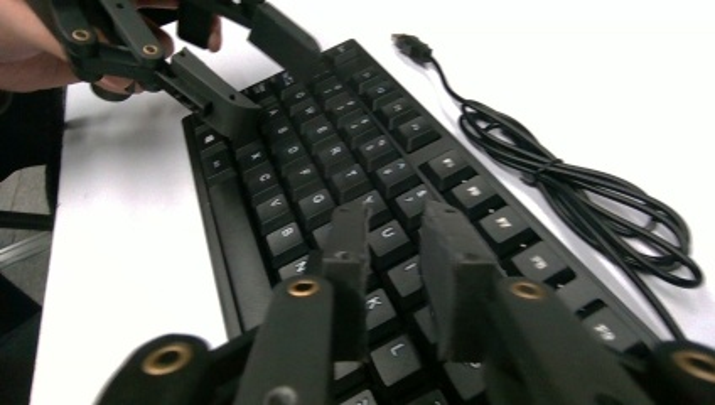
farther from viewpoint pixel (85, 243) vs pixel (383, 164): pixel (85, 243)
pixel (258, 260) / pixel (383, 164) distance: 0.073 m
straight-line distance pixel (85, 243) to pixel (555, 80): 0.287 m
